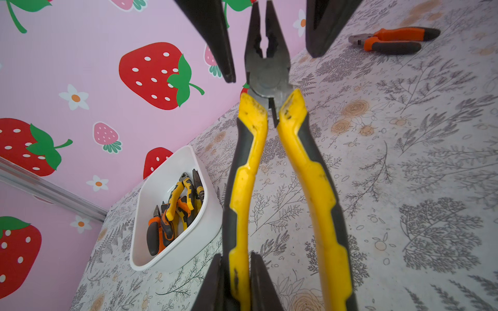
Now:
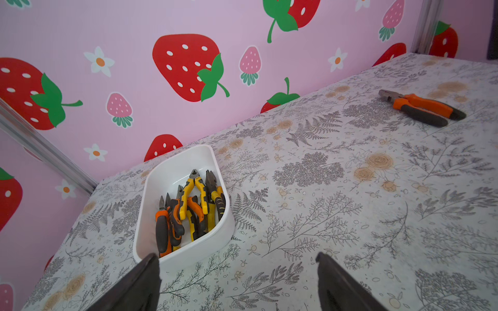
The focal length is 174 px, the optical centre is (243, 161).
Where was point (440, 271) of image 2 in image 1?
[424, 201]
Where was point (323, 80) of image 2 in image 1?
[295, 48]
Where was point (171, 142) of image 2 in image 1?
[163, 154]
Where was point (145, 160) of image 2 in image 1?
[144, 177]
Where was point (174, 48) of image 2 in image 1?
[138, 63]
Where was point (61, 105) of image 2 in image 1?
[54, 149]
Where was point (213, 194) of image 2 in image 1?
[198, 190]
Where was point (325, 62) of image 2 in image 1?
[291, 28]
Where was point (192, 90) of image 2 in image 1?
[167, 98]
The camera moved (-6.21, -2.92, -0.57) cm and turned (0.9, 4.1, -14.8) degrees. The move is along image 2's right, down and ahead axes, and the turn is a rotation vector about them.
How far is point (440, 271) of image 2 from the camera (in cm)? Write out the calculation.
In image 1: (424, 201)
Lens distortion: small, but non-square pixels can throw off triangulation
Depth by eye ≈ 18.8 cm
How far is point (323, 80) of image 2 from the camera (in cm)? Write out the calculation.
In image 1: (295, 48)
Lens distortion: small, but non-square pixels can throw off triangulation
Depth by eye ≈ 57.5 cm
